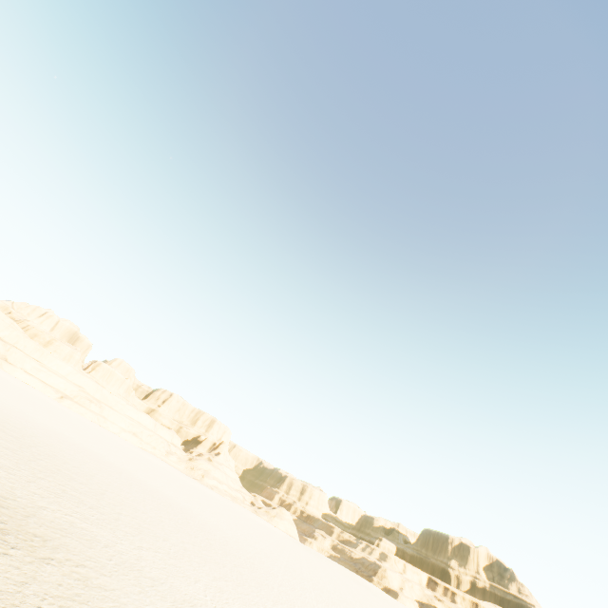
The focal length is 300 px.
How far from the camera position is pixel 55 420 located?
35.9 meters

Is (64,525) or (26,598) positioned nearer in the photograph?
(26,598)

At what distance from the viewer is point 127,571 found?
8.84 meters

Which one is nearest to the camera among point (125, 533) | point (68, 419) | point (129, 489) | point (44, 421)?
point (125, 533)

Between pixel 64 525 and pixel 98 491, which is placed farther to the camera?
pixel 98 491

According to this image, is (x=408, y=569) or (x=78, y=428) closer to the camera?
(x=78, y=428)

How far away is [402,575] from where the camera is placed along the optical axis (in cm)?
7425

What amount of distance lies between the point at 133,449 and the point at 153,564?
6590 centimetres

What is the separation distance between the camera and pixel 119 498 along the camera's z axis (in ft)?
55.0

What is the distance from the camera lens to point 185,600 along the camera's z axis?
9125 mm

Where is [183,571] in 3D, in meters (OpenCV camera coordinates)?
(-4.53, 10.08, 11.45)

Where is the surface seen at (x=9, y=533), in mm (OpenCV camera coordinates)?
(-7020, 5477, 7258)

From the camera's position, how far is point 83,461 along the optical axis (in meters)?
21.2

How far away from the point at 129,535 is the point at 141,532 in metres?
1.41

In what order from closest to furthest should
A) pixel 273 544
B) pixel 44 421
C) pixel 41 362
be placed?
pixel 44 421 → pixel 273 544 → pixel 41 362

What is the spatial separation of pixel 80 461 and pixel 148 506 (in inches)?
239

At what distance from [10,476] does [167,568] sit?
21.2 ft

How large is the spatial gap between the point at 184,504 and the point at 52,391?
207 ft

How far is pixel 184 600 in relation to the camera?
9086mm

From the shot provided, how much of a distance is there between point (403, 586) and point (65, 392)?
91.1 metres

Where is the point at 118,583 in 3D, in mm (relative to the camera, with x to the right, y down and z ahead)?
(-4799, 7229, 7855)

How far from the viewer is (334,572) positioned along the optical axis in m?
54.9

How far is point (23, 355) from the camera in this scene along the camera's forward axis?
233ft
